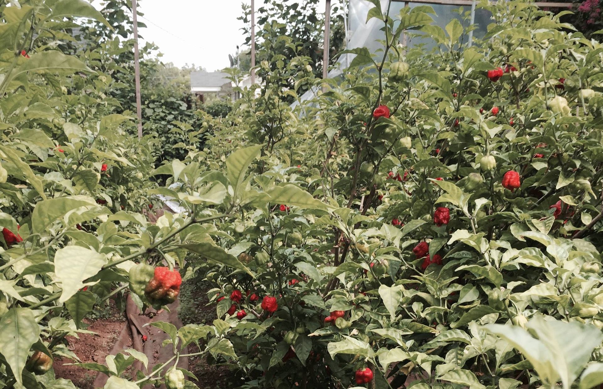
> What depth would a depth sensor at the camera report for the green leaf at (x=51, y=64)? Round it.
Roughly 66 cm from the viewpoint.
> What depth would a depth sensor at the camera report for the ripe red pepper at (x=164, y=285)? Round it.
Roughly 70 cm from the viewpoint.
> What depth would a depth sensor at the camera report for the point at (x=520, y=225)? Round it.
Roughly 99 cm from the viewpoint.
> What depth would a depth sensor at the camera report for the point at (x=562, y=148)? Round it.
Roughly 101 cm from the viewpoint.
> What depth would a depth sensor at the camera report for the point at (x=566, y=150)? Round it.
Roughly 102 cm from the viewpoint.
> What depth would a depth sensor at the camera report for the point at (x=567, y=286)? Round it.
Roughly 78 cm from the viewpoint.
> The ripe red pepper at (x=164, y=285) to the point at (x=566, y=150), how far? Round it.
About 77 cm, straight-line.
